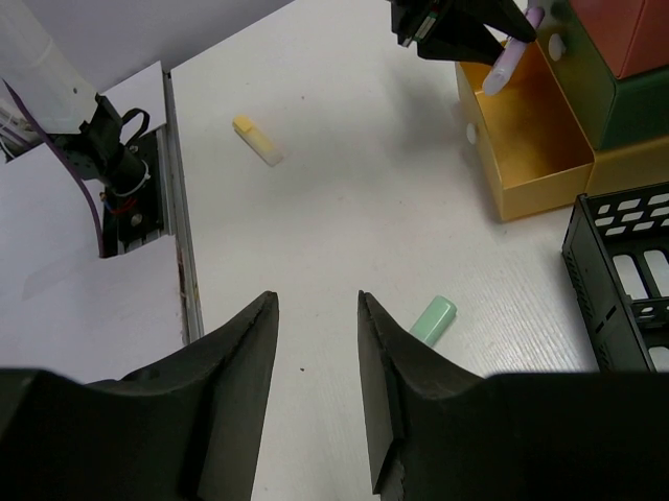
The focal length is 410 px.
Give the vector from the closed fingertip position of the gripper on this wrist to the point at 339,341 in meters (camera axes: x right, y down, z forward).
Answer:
(0.011, 0.069, 0.261)

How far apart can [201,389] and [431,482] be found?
1.48 inches

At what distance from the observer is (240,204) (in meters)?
0.542

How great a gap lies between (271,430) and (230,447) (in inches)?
13.28

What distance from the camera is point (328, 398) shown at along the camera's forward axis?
0.389 meters

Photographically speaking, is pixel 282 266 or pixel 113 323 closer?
pixel 282 266

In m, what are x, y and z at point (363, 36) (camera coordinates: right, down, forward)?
(0.043, -0.335, 0.616)

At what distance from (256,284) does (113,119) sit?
30.1cm

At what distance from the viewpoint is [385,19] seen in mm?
616

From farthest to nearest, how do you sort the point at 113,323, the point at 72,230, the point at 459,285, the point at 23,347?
the point at 72,230 > the point at 23,347 > the point at 113,323 > the point at 459,285

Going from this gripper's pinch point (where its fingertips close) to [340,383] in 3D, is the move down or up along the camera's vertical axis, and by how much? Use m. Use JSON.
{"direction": "down", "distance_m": 0.105}

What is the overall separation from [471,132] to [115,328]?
0.483 metres

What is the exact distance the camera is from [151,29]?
736mm

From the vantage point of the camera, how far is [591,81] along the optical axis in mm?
299

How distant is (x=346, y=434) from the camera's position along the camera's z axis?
1.208 feet

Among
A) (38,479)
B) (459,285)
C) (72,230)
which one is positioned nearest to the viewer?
(38,479)

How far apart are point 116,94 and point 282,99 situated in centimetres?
38.4

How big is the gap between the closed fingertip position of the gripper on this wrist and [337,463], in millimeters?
269

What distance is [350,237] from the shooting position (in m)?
0.461

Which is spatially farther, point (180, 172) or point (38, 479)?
point (180, 172)

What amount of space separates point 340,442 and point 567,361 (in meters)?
0.206

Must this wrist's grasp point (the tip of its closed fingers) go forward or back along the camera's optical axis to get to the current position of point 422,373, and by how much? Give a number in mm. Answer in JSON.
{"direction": "back", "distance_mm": 71}

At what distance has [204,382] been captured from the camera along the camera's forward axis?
2.76 inches

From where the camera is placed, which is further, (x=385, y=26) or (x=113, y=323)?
(x=385, y=26)

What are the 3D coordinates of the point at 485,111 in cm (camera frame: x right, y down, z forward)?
(17.6, -17.0, 47.4)

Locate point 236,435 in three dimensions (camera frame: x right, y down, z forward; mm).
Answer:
(-21, 39, 89)

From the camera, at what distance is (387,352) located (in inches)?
3.55
